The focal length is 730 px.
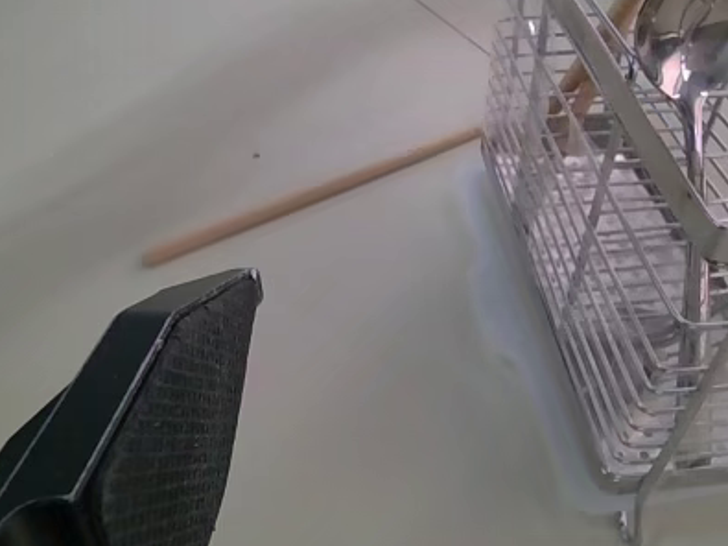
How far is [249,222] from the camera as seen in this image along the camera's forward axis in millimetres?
356

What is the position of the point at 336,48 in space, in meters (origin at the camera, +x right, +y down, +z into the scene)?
(-0.018, -0.146, 0.470)

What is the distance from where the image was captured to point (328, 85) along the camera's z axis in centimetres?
44.0

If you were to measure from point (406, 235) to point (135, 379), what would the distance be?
28.8cm

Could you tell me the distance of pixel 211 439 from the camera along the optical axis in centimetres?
8.4

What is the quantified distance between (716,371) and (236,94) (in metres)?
0.324

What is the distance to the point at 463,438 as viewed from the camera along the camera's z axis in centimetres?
27.6

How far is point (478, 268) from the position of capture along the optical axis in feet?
1.102

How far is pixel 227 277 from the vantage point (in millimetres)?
95

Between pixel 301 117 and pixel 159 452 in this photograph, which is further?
pixel 301 117

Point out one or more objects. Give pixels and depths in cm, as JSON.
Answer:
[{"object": "metal spoon", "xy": [701, 34], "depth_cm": 19.3}]

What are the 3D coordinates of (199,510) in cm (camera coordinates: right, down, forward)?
(-1.8, 2.6, 8.0)

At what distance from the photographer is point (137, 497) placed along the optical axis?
0.066 m

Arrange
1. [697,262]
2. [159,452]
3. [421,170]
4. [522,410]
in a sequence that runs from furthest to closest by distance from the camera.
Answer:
1. [421,170]
2. [522,410]
3. [697,262]
4. [159,452]

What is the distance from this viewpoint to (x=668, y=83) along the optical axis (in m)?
0.204

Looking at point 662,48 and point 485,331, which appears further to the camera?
point 485,331

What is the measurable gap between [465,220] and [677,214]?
0.185m

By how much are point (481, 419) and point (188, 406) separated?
0.713ft
